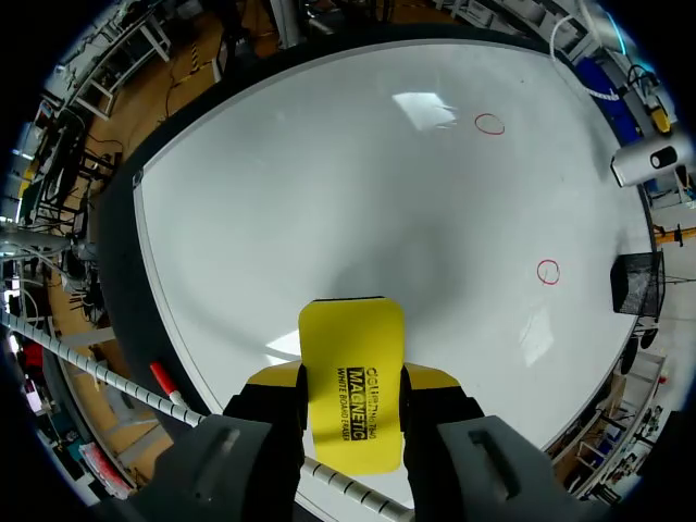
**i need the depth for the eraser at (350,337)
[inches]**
Depth: 3.7 in.

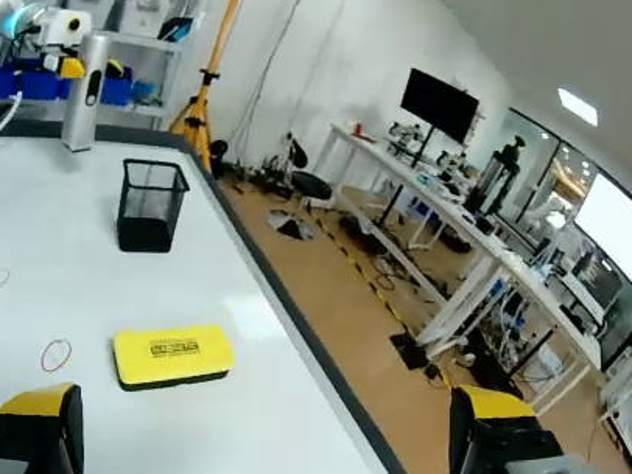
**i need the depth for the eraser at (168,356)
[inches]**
Depth: 9.8 in.

